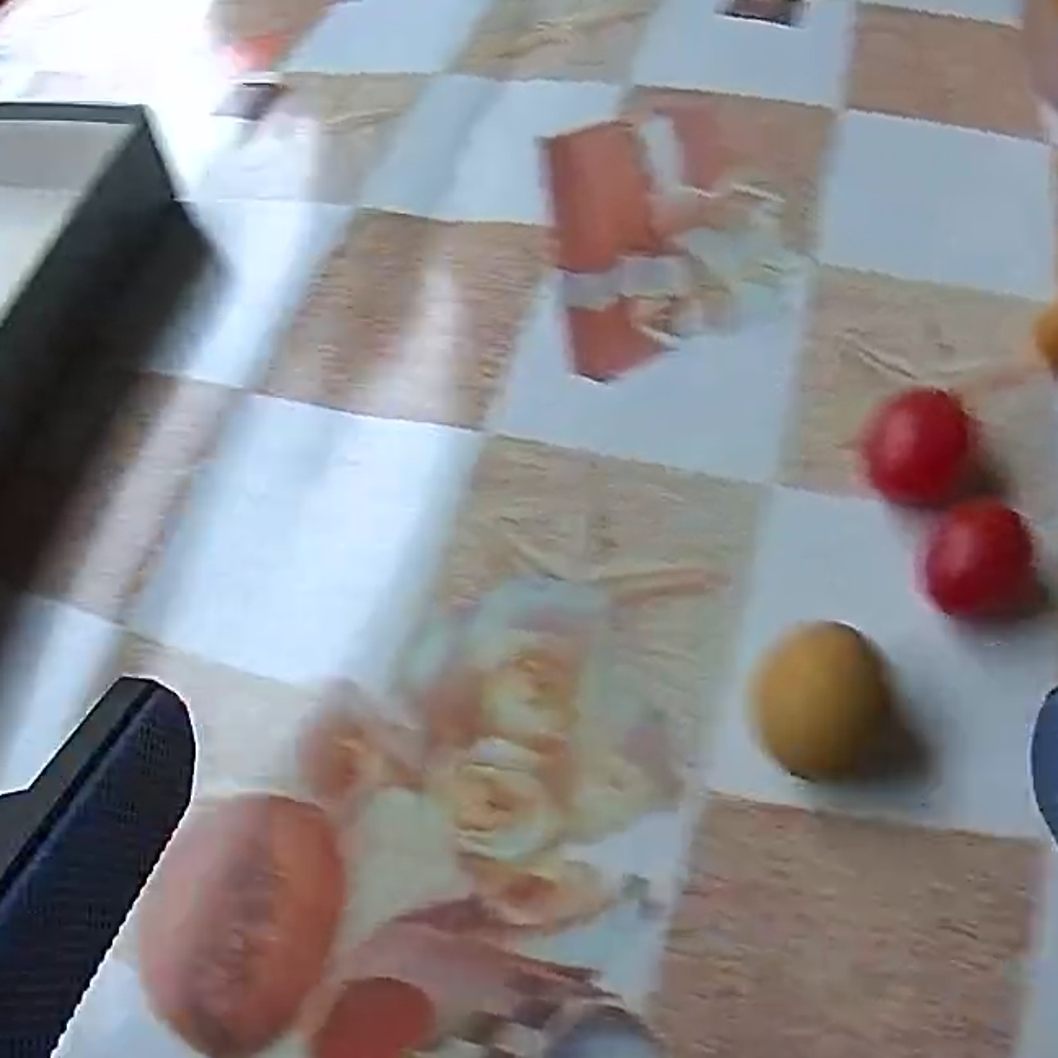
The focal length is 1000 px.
Please say whether the yellow-brown fruit at column 824, row 701 is too wide for gripper fingers that open to 40mm. Answer yes or no.
No
With the tray at column 17, row 335 as the fixed target, is the yellow-brown fruit at column 824, row 701 moved down or up in the image?
Up
The yellow-brown fruit at column 824, row 701 is the target. Which way does the tray at column 17, row 335 have to move in the image to reach it, right or left?
Right
